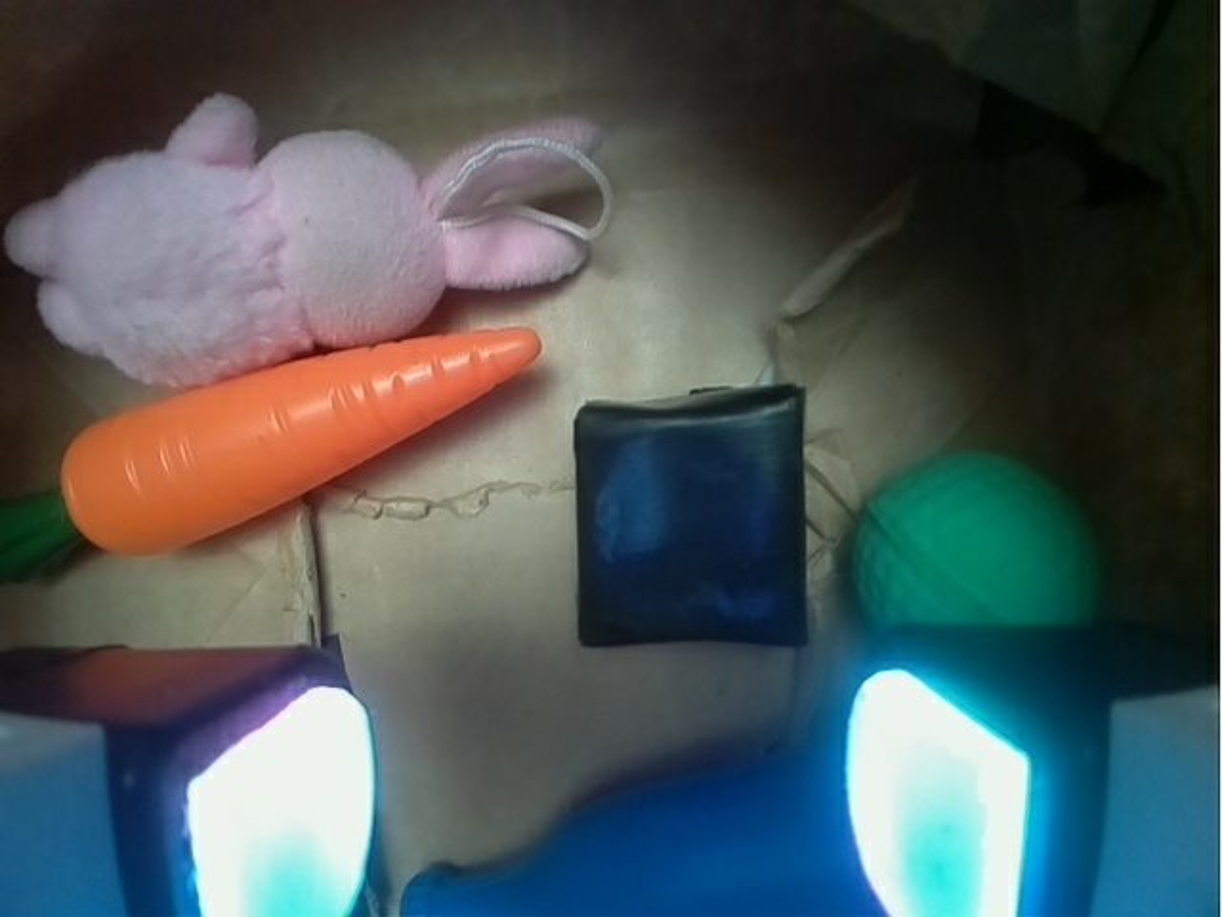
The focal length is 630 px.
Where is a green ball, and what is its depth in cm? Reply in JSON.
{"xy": [974, 539], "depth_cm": 9.9}
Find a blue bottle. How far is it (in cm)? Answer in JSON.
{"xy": [652, 866], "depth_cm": 11.0}
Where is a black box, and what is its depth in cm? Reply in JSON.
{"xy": [692, 514], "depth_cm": 11.1}
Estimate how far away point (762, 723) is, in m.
0.135
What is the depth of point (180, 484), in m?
0.111
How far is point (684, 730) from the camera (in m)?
0.135
